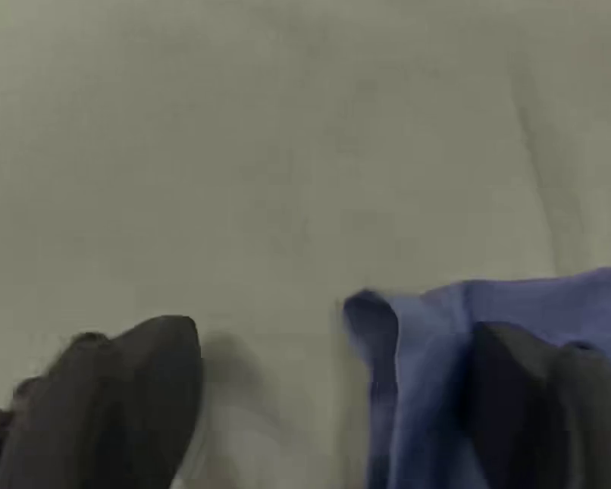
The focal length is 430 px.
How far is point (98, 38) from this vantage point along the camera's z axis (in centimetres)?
18.2

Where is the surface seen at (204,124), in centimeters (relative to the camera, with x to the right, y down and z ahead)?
(-3.6, -4.1, 14.6)

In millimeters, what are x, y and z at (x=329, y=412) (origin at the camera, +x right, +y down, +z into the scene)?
(5, 41, 102)

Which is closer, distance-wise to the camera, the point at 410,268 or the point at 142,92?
the point at 410,268

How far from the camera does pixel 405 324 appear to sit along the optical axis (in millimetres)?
102

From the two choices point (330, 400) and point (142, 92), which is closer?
point (330, 400)

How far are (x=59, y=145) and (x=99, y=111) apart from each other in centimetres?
2.2

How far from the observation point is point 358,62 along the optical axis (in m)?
0.153

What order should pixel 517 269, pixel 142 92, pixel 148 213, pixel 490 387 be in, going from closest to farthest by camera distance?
pixel 490 387 < pixel 517 269 < pixel 148 213 < pixel 142 92

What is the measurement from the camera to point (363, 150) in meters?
0.134

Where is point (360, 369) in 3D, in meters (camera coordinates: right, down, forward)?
(0.013, 0.031, 0.105)

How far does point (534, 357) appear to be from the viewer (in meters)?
0.081

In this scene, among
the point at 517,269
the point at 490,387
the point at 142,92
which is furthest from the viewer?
the point at 142,92

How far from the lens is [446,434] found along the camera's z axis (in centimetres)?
9.4

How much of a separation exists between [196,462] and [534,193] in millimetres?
120

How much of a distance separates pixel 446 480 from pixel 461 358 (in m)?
0.030

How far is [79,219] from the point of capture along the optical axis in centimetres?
13.5

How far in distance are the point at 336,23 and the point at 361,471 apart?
0.163 m

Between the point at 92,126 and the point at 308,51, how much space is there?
0.302 feet

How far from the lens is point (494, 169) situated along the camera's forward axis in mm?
125

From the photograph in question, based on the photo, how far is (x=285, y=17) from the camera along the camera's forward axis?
171mm

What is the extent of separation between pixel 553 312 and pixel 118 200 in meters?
0.135
